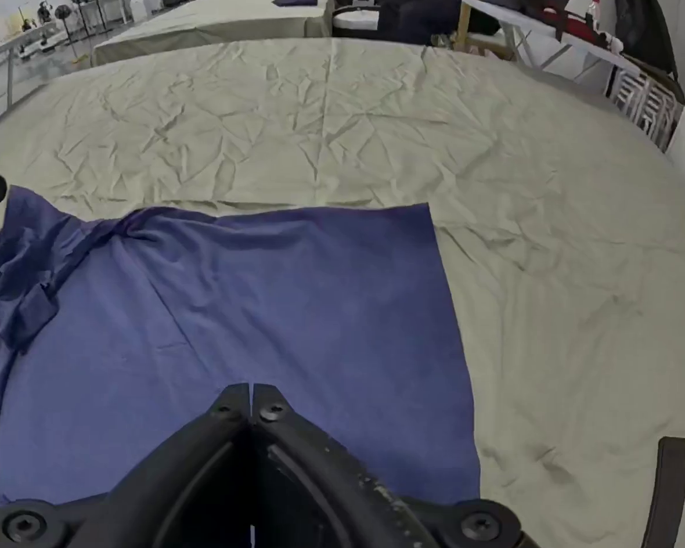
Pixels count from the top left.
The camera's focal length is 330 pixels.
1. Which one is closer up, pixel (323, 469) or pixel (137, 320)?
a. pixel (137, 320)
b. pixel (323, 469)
b. pixel (323, 469)
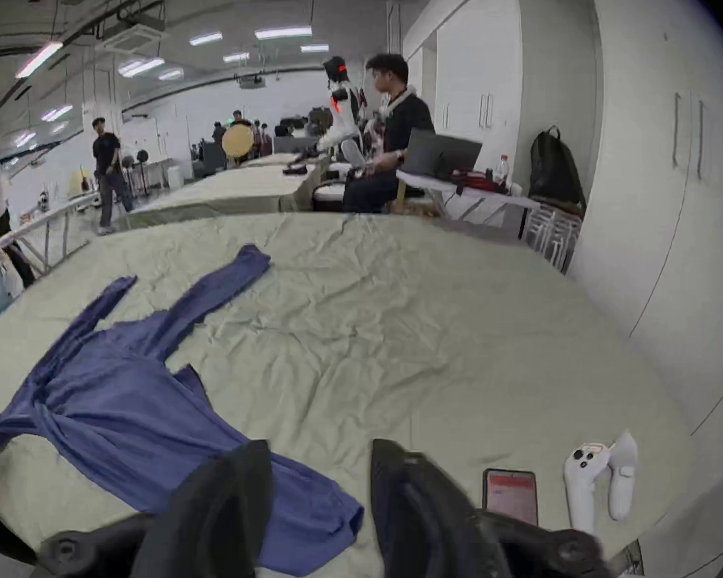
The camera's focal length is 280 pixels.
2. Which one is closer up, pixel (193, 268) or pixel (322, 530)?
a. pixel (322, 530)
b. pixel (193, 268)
a. pixel (322, 530)
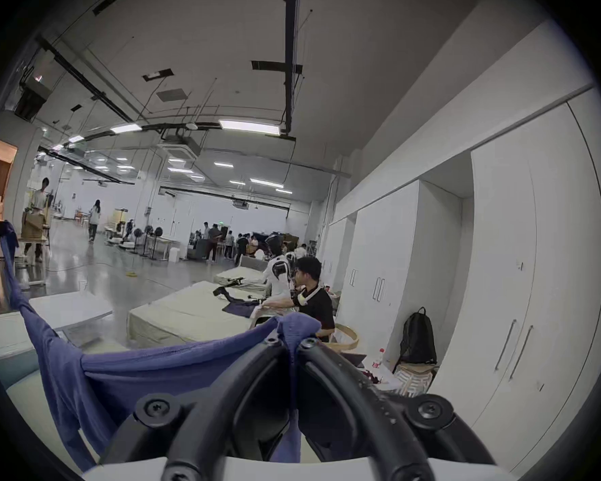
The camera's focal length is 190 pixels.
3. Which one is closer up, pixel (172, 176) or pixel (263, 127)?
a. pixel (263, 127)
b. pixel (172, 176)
a. pixel (263, 127)
